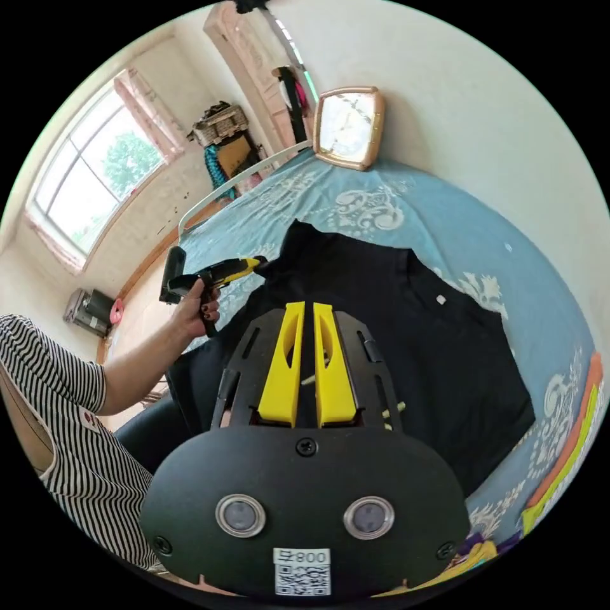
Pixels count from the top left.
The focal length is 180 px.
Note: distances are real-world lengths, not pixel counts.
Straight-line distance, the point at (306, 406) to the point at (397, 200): 0.549 m.
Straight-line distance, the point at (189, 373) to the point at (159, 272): 2.751 m.
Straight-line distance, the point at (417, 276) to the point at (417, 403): 0.229 m.
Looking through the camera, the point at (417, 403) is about 0.217 m away.
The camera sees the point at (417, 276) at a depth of 0.304 m.
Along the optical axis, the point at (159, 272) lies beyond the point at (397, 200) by 1.727 m.
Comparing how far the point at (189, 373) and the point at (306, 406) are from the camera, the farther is the point at (189, 373).
